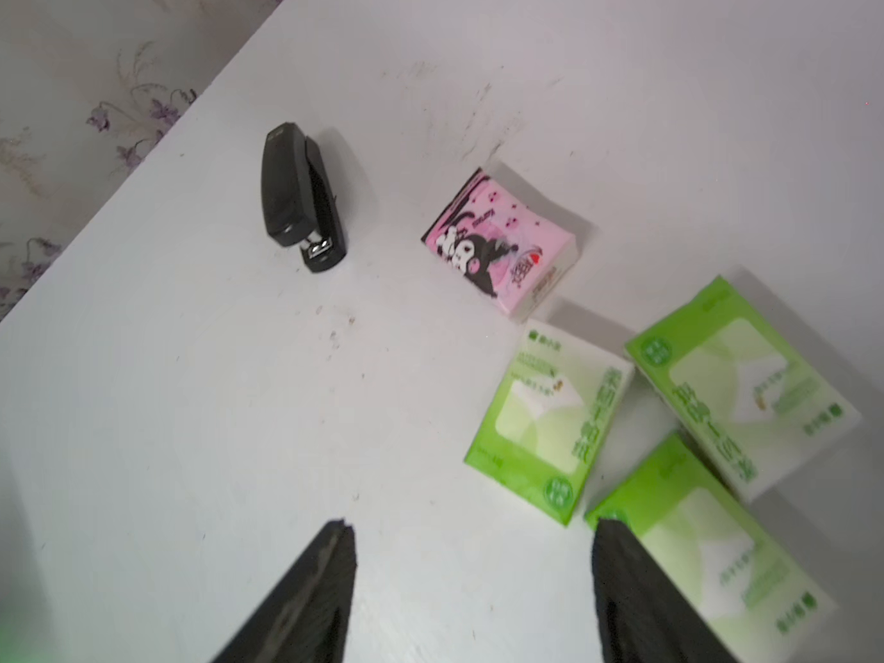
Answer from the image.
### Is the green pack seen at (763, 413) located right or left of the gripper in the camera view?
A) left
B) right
B)

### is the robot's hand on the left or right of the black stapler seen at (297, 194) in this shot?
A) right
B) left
A)

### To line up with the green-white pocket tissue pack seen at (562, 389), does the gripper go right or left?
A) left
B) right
B)

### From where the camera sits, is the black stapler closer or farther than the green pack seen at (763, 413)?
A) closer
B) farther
B)

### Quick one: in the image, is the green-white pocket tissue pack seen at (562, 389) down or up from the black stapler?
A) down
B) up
A)

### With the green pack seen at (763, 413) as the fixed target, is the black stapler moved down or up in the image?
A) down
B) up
A)

